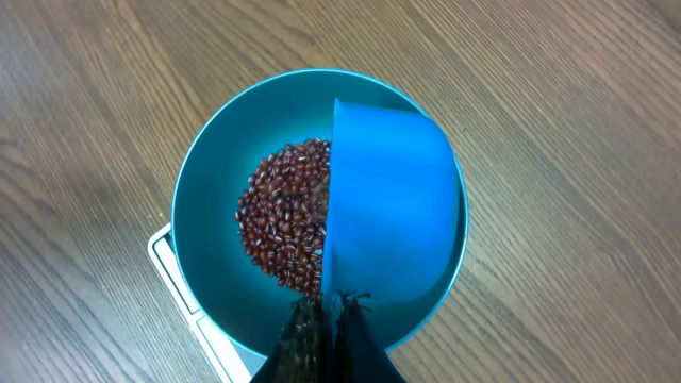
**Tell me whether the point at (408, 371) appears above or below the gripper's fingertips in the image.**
Below

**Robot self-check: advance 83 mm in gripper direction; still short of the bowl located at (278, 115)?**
Yes

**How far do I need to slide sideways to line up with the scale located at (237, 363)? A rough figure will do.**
Left: 3 in

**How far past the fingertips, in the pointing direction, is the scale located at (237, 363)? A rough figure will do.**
5 in

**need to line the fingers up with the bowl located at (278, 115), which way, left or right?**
Left

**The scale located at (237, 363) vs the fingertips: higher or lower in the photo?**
Lower

